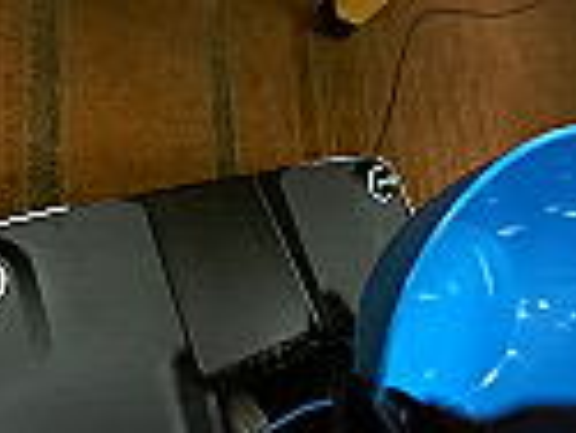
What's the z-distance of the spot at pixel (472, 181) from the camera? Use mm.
129 mm
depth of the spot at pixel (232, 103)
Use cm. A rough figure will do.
90 cm
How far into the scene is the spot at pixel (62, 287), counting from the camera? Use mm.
432 mm
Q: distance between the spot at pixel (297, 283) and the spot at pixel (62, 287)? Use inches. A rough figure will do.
11 in
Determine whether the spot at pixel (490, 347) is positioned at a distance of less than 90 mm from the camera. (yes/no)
no
